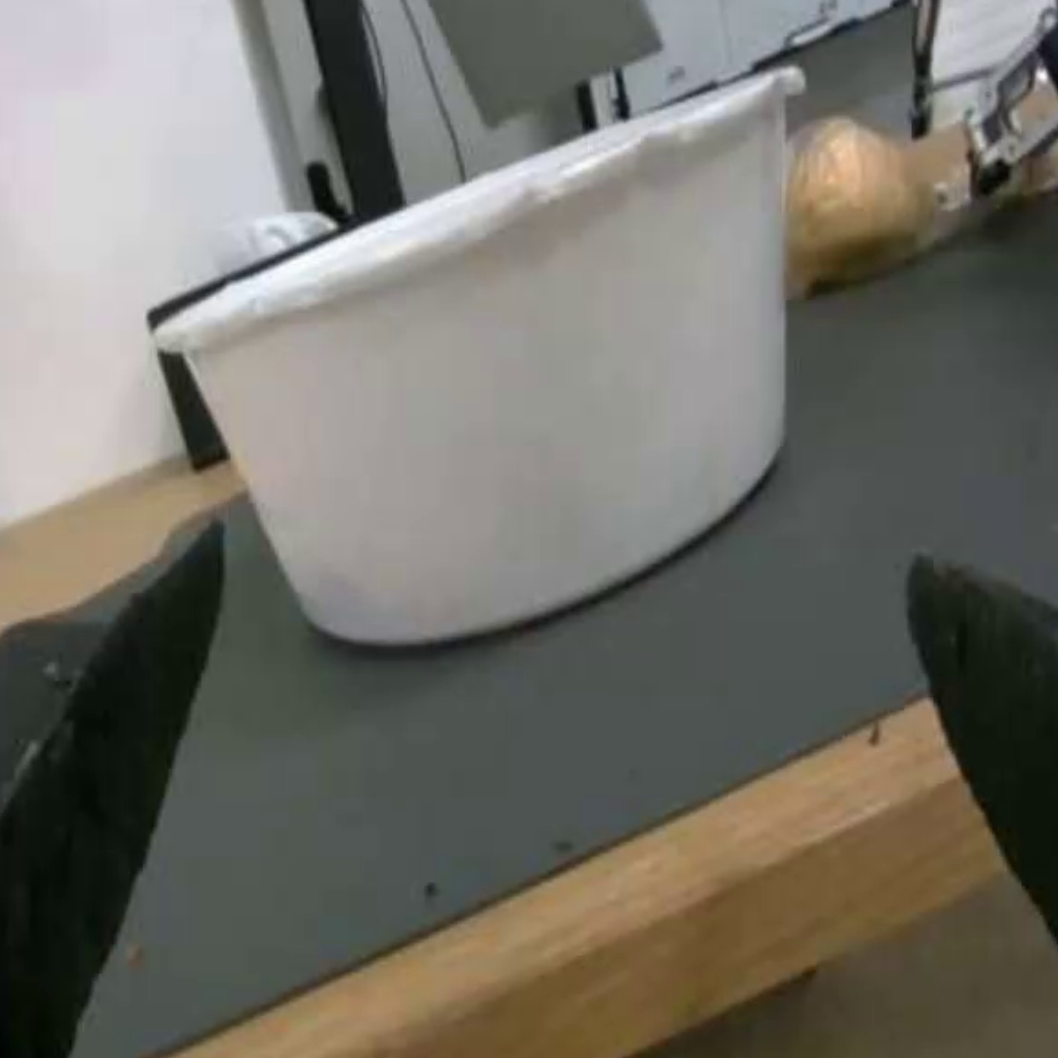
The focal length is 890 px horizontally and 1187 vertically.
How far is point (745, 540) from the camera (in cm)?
26.5
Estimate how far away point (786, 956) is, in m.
0.173
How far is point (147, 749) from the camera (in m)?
0.105
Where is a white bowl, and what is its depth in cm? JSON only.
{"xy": [504, 392], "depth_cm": 23.2}
